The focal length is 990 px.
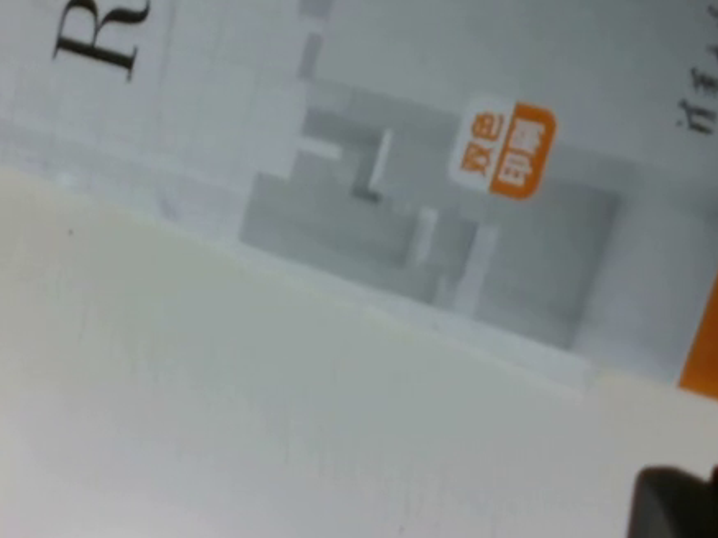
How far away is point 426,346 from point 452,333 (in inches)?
0.47

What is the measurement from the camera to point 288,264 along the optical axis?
6.68 inches

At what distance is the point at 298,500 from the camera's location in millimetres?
196

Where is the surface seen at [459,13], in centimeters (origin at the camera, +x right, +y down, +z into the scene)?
(1.5, -3.9, 15.6)

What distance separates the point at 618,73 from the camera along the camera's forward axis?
15.1cm

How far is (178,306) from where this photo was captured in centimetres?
19.9

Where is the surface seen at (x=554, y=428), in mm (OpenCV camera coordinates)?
(35, 29, 182)

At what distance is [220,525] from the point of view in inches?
7.90

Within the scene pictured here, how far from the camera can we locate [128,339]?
0.202 metres

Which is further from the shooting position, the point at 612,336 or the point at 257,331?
the point at 257,331

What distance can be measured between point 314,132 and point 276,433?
0.064 m

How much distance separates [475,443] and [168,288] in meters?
0.068

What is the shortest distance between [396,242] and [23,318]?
0.298 ft

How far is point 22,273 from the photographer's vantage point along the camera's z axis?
20.7 centimetres

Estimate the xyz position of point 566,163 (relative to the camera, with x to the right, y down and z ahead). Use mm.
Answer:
(31, -16, 154)

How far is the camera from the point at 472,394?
0.185m

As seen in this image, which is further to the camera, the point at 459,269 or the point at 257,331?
the point at 257,331

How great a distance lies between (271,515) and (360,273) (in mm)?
60

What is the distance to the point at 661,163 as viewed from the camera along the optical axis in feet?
0.494

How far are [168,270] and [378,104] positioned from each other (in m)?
0.063

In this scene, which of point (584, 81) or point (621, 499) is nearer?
point (584, 81)
